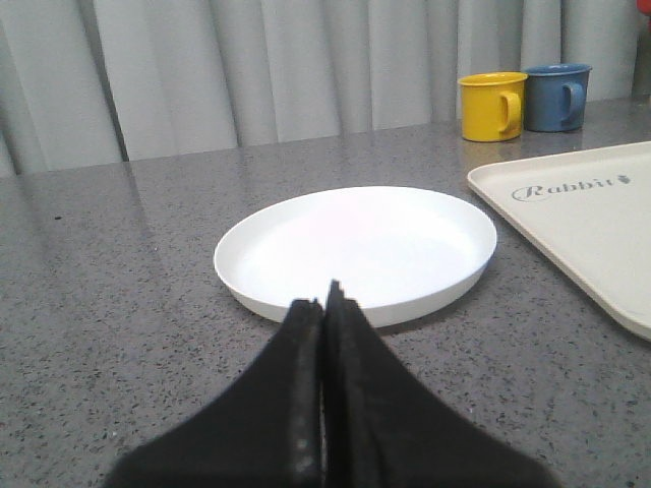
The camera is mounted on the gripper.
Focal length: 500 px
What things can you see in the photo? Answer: A white oval dish, a cream tray or board, a yellow mug, a blue mug, a speckled countertop and a pale curtain or panelled wall.
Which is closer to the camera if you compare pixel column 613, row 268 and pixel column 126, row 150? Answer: Pixel column 613, row 268 is in front.
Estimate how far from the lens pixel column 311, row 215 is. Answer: I'd say 0.418 m.
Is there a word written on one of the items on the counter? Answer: Yes, one of the items has a word written on it.
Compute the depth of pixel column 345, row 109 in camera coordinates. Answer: I'd say 0.719 m.
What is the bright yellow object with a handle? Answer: It is a mug.
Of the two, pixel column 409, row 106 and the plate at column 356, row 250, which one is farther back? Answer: Pixel column 409, row 106 lies farther out.
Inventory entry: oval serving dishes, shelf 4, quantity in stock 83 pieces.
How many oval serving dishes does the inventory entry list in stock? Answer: The entry lists 83 pieces in stock.
